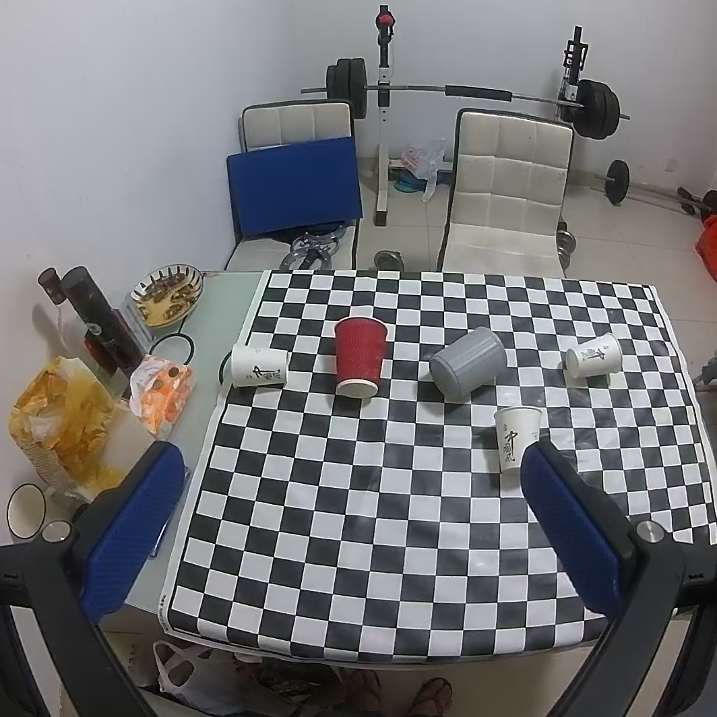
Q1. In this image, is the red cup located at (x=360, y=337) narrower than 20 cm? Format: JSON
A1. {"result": true}

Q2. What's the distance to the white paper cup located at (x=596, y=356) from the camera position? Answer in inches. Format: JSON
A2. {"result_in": 24}

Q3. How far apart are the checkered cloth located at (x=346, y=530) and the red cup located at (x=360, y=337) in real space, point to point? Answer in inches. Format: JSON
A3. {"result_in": 12}

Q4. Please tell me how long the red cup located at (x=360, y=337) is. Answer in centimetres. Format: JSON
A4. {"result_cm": 13}

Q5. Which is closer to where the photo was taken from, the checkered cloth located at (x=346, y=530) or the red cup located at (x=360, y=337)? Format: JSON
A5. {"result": "checkered cloth"}

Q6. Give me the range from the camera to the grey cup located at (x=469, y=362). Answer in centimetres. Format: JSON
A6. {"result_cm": 61}

